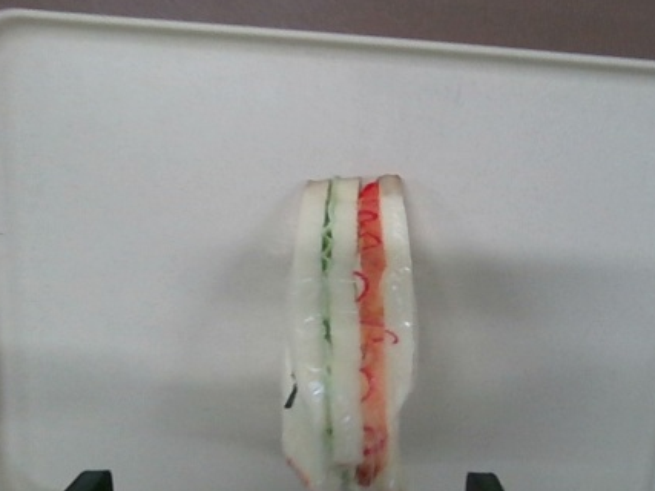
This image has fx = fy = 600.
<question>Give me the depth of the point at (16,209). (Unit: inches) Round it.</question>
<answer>The depth is 12 in.</answer>
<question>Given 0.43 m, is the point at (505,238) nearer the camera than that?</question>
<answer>yes</answer>
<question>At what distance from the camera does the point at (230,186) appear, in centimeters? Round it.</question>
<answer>Close to 29 cm.</answer>
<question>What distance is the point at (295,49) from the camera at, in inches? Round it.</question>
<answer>About 11 in from the camera.</answer>
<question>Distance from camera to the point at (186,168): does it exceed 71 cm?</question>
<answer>no</answer>
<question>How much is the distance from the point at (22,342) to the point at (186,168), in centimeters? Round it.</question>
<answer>Approximately 13 cm.</answer>
